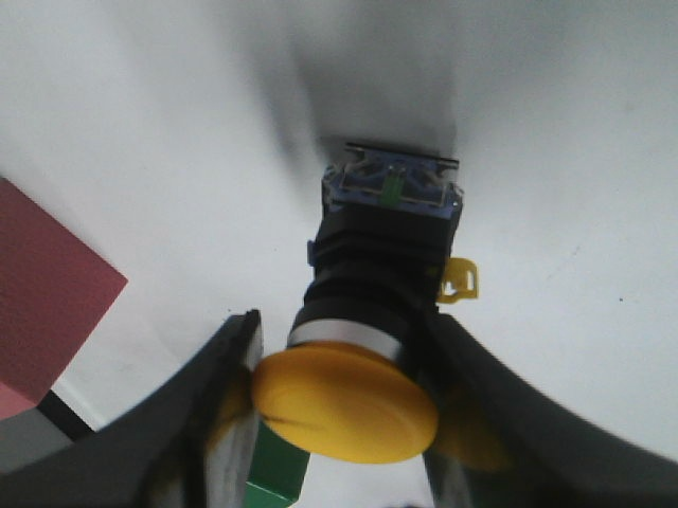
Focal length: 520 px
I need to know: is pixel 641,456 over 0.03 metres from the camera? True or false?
True.
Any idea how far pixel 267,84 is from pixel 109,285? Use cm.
11.1 centimetres.
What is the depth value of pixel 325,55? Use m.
0.136 metres.
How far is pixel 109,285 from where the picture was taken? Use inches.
8.1 inches.
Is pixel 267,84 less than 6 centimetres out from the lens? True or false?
False.
